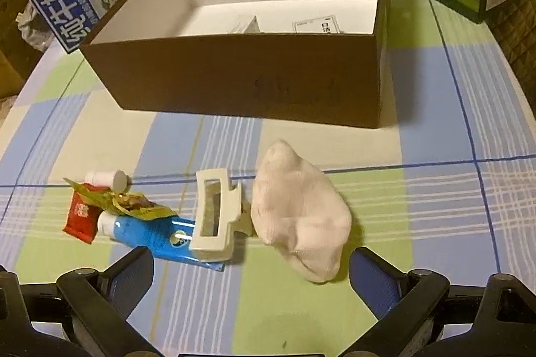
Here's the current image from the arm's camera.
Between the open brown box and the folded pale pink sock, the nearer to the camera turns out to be the folded pale pink sock.
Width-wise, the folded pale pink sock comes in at 3.5 in.
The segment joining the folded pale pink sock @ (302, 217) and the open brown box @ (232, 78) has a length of 6.6 in.
